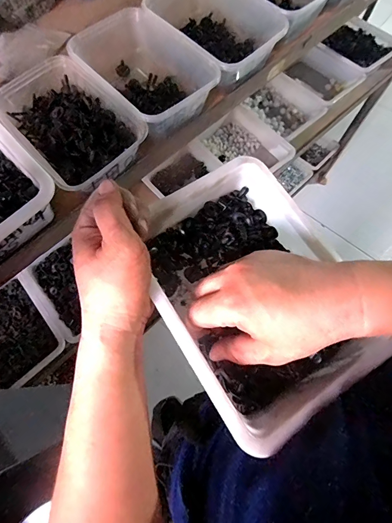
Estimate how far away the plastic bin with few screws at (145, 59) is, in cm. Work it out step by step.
Opposite edges: (101, 20), (198, 114)
True size ≈ 16.9 cm
Size in the image = √((198 − 101)² + (114 − 20)²) = 135 px
Focal length ≈ 330 px
Depth = focal length × true size ÷ size in the image = 330 × 16.9 ÷ 135 = 41.3 cm
